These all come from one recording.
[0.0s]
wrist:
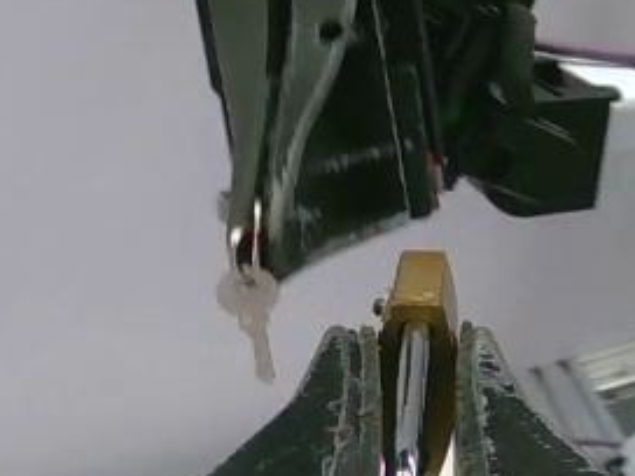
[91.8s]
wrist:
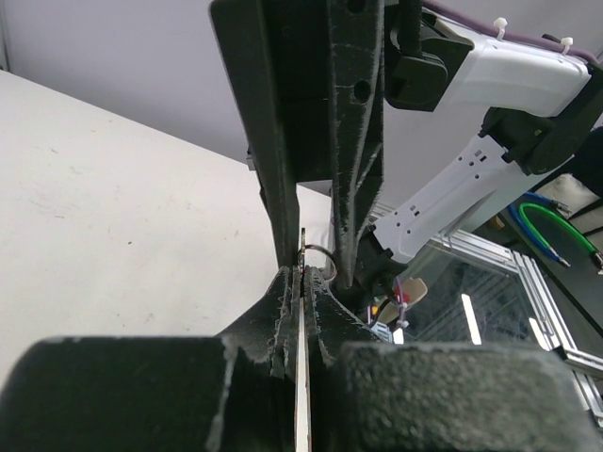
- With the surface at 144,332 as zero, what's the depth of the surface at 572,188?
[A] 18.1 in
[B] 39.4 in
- B
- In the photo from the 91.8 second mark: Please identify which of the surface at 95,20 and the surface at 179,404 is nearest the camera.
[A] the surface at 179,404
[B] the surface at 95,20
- A
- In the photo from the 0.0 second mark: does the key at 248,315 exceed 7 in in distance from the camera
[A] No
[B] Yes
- B
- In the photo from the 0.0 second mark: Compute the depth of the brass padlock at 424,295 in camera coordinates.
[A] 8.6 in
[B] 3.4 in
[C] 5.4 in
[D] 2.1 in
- C
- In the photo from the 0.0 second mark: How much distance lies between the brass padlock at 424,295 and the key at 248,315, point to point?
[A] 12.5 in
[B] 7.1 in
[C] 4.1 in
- C
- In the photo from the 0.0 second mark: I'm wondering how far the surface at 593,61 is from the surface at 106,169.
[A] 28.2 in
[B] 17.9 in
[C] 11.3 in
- B
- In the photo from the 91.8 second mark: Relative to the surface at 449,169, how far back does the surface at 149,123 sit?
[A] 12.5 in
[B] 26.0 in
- A
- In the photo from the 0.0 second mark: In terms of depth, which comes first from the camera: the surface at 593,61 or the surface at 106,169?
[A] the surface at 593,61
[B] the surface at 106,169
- A
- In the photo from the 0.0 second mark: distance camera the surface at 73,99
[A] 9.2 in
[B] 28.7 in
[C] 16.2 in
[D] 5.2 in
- B
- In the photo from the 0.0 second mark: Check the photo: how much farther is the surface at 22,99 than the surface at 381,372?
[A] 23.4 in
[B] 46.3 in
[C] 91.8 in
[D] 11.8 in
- A
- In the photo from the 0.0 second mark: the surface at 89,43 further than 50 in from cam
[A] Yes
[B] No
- B
